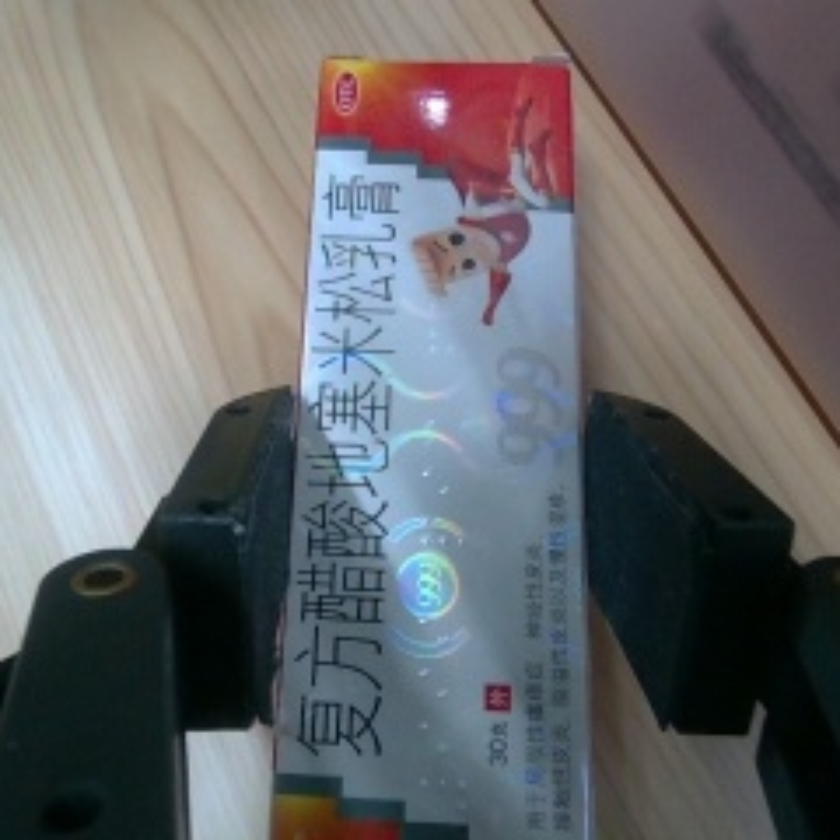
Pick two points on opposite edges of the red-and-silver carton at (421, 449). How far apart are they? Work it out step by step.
True size ~ 3.4 cm
Opposite edges: (295, 449), (582, 449)
Size in the image = 582 - 295 = 287 px
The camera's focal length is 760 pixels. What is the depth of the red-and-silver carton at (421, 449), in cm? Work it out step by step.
Distance from the camera = focal length * true size / size in the image = 760 * 3.4 / 287 = 9.0 cm
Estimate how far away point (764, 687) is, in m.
0.071
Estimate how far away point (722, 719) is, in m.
0.074
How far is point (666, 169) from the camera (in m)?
0.133
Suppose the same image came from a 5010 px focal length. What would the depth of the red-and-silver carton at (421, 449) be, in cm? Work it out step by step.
Distance from the camera = focal length * true size / size in the image = 5010 * 3.4 / 287 = 59.4 cm
